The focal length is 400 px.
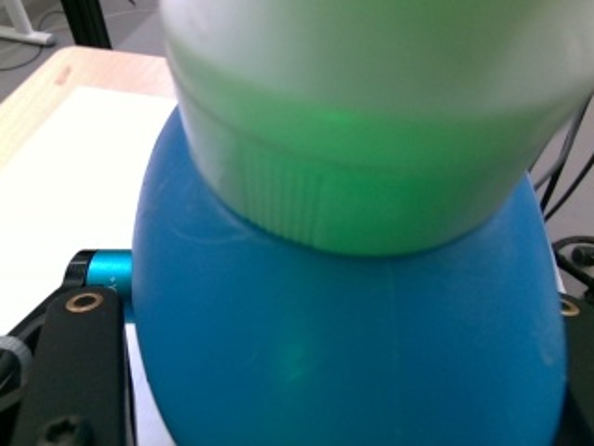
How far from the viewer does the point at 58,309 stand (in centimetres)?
7.5

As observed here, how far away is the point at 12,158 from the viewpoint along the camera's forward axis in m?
0.367

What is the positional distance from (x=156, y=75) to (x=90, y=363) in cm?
51.2

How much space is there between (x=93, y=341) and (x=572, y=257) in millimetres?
1387

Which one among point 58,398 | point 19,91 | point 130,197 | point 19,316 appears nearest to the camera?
point 58,398

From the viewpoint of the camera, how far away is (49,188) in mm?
349

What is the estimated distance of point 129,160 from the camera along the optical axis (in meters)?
0.383

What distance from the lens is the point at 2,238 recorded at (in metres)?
0.309

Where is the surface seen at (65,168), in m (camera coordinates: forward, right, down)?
(0.368, -0.223, -0.053)

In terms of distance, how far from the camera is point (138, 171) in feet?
1.231

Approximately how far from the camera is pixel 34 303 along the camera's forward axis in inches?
10.93

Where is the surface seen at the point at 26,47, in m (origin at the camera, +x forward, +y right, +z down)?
(1.730, -1.238, -0.807)

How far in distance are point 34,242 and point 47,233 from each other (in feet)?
0.040

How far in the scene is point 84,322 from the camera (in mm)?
72

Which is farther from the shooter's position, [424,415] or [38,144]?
[38,144]

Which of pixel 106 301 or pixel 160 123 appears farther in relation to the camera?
pixel 160 123

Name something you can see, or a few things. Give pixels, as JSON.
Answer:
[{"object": "blue bottle", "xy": [349, 335]}]

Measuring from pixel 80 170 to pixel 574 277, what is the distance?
122.8 centimetres
